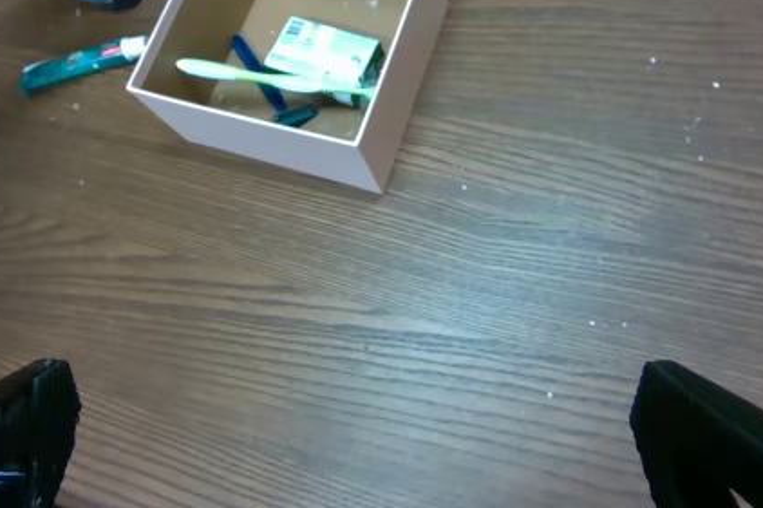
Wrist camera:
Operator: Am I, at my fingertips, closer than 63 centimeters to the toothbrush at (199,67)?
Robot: yes
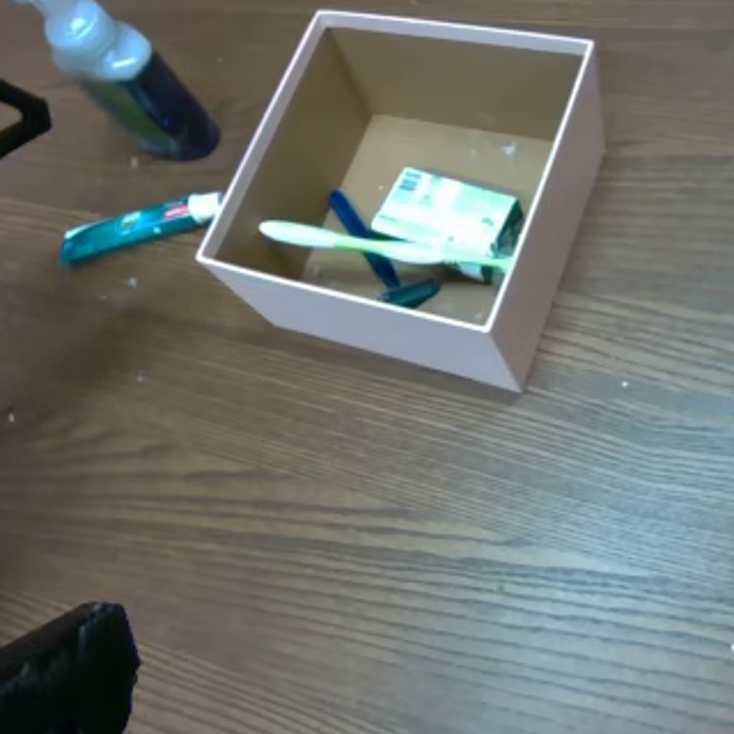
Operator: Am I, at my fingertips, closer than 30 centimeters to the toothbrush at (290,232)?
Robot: no
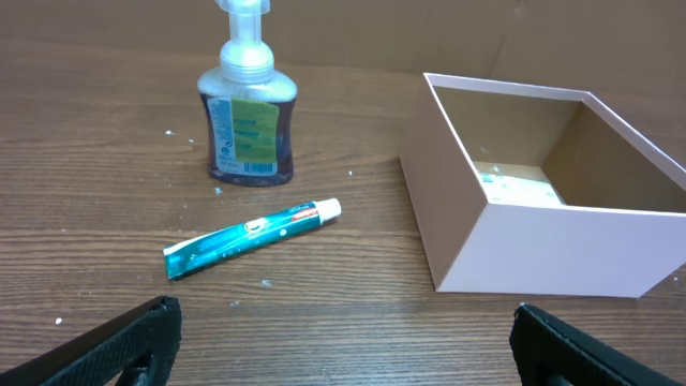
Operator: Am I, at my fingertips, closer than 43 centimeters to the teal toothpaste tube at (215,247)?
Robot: yes
